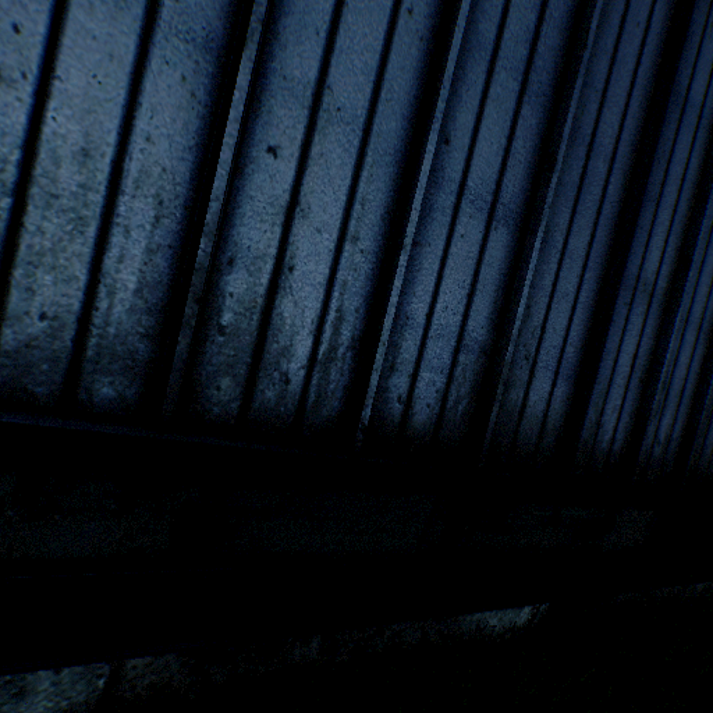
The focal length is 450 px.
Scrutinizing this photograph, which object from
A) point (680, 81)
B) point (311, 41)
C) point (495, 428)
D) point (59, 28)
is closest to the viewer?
point (59, 28)

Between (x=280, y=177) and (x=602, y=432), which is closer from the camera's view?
(x=280, y=177)

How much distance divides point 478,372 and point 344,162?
2197mm

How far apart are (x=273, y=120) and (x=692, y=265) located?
5.59 meters

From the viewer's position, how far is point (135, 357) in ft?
8.91

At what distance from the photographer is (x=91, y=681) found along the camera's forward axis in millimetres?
2739

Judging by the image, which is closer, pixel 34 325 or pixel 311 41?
pixel 34 325

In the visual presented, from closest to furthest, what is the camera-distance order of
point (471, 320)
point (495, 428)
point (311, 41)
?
point (311, 41) → point (471, 320) → point (495, 428)

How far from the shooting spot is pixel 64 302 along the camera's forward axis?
2505mm

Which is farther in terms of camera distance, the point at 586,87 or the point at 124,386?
the point at 586,87

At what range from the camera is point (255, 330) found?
10.1ft

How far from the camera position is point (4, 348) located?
2.39 metres

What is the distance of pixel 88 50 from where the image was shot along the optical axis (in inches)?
97.0

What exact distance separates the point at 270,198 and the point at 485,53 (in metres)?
2.32

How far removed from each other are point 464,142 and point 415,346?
68.5 inches

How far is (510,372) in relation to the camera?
4.46m

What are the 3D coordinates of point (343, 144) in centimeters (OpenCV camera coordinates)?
(-9, -151, 328)

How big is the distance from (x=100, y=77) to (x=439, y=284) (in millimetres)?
2670

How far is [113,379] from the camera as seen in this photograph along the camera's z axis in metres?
2.67

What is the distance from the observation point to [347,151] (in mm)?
3301

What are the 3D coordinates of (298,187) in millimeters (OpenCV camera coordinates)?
(-398, -1159, 3140)

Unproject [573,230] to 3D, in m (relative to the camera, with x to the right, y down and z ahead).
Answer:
(2.23, -1.29, 4.70)

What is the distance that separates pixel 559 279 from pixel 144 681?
4.98 meters
